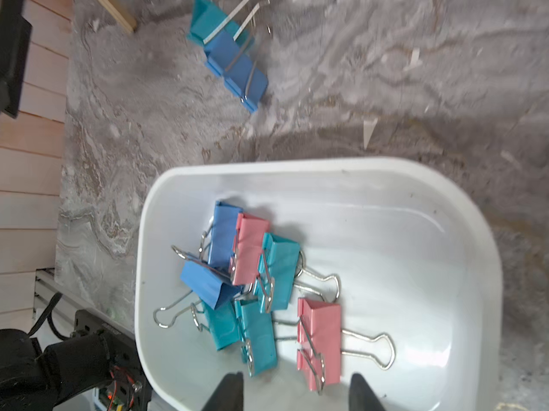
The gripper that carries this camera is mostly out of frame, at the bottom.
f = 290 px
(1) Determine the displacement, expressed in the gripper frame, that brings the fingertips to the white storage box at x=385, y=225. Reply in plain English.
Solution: Head 5.8 cm right, 0.1 cm up and 11.0 cm forward.
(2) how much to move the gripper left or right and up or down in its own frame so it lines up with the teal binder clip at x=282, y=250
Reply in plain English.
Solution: Aligning the claw with the teal binder clip at x=282, y=250 in the end effector's frame takes 1.2 cm left and 2.3 cm down.
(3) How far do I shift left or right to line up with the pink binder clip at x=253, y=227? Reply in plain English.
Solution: Looks like 3.6 cm left.
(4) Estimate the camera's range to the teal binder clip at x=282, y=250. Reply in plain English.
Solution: Looks like 21.3 cm.
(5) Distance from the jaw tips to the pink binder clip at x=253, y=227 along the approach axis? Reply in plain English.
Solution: Estimated 14.2 cm.
